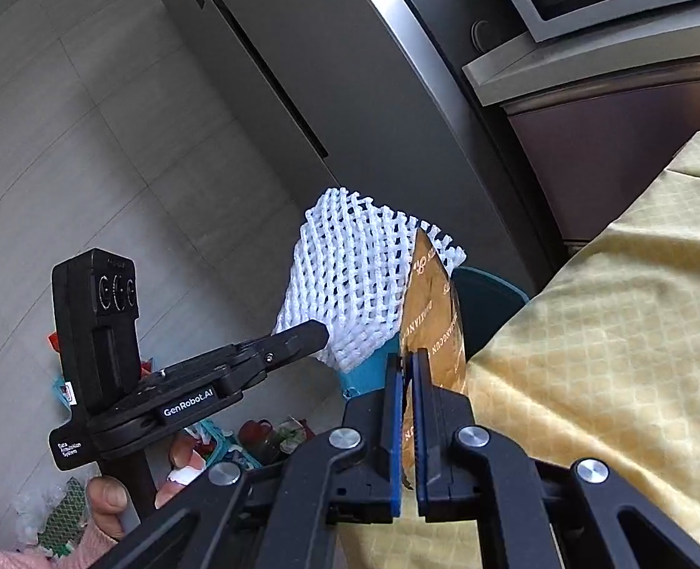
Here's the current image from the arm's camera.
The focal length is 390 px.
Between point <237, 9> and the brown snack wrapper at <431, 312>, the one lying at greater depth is point <237, 9>.
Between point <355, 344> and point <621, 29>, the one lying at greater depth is point <621, 29>.
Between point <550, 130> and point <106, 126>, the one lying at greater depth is point <106, 126>.
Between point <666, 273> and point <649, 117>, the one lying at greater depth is point <649, 117>.
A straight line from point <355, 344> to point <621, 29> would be 0.63m long.
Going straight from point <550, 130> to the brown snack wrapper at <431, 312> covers 0.58m.
